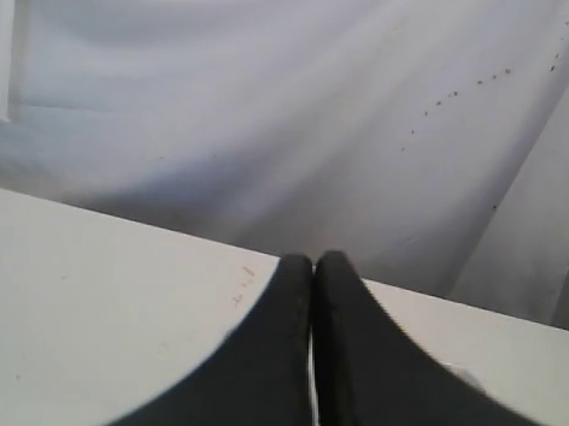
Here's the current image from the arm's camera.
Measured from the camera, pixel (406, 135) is 94 centimeters away.
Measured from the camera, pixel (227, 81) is 87 centimeters away.
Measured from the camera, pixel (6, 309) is 52 centimeters away.
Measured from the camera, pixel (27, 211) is 69 centimeters away.
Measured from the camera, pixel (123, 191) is 92 centimeters away.
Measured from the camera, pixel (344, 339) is 8 centimeters away.
